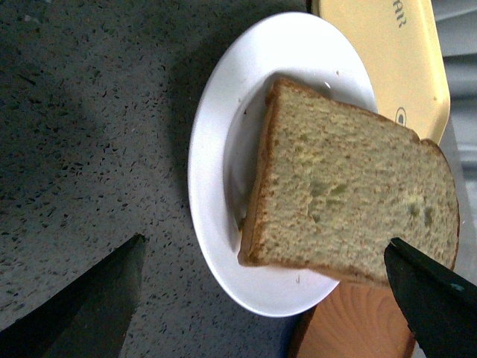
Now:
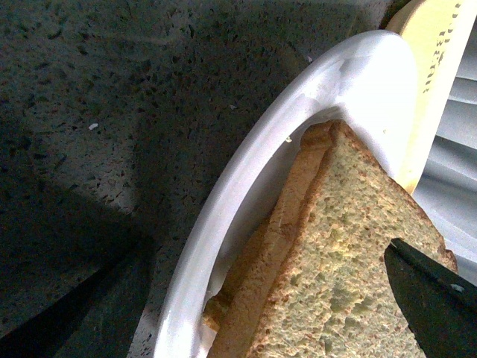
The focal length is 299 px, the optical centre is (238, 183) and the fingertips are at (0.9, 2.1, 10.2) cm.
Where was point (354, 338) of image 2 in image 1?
[338, 211]
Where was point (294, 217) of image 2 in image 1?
[264, 145]
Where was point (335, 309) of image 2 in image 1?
[315, 195]
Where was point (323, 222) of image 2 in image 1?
[286, 143]
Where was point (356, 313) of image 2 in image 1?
[334, 195]
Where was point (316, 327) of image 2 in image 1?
[302, 207]
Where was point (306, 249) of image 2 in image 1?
[278, 161]
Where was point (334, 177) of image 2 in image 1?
[286, 114]
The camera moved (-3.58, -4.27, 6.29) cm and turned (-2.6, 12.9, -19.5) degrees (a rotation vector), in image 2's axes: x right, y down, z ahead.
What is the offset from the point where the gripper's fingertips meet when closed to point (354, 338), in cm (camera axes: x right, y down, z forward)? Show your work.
Match in image 1: (338, 211)
Lens distortion: small
With the camera's turn undone = (338, 211) rotated by (2.6, -12.9, 19.5) degrees = (256, 216)
Parallax in y = 216 − 338 = -122 px
Pixels from centre = 216 − 183 = 33 px
Depth = (focal length × move down − pixels from centre × move ahead) / parallax = (299 × (-4.27) − 33 × 6.29) / (-122) = (-1276.73 − 207.57) / (-122) = -1484.3 / (-122) = 12.2 cm
Right of the camera = (x − centre x) × depth / focal length = (354 − 238) × 12.2 / 299 = 4.7 cm
Down from the camera = (y − centre y) × depth / focal length = (338 − 183) × 12.2 / 299 = 6.3 cm
Offset = (right, down, depth) − fingertips = (4.7, 6.3, 12.2) − (0.9, 2.1, 10.2) = (3.8, 4.2, 2.0) cm
If I closed now, would that point be between the fingertips? no
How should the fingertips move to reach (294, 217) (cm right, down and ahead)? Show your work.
Match in image 1: (264, 145)
Lens distortion: small
With the camera's turn undone = (264, 145) rotated by (2.6, -12.9, 19.5) degrees = (211, 131)
Parallax in y = 131 − 217 = -86 px
Pixels from centre = 131 − 183 = -52 px
Depth = (focal length × move down − pixels from centre × move ahead) / parallax = (299 × (-4.27) − (-52) × 6.29) / (-86) = (-1276.73 − (-327.08)) / (-86) = -949.65 / (-86) = 11.0 cm
Right of the camera = (x − centre x) × depth / focal length = (294 − 238) × 11.0 / 299 = 2.1 cm
Down from the camera = (y − centre y) × depth / focal length = (217 − 183) × 11.0 / 299 = 1.3 cm
Offset = (right, down, depth) − fingertips = (2.1, 1.3, 11.0) − (0.9, 2.1, 10.2) = (1.2, -0.8, 0.8) cm
If I closed now, would that point be between the fingertips? maybe
